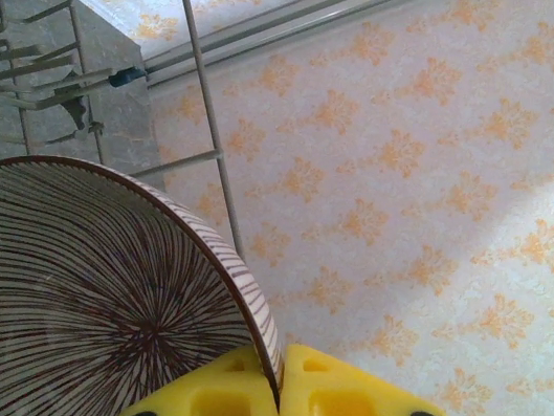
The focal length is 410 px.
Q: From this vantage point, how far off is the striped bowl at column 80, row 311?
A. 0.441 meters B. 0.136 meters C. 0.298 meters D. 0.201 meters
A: B. 0.136 meters
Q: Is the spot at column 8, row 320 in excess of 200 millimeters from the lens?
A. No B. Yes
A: A. No
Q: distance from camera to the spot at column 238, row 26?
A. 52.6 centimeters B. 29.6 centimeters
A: A. 52.6 centimeters
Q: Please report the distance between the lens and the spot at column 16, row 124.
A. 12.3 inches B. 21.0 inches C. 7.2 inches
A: A. 12.3 inches
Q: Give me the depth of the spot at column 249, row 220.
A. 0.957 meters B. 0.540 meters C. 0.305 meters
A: B. 0.540 meters
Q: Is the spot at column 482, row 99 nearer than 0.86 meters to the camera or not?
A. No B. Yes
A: B. Yes
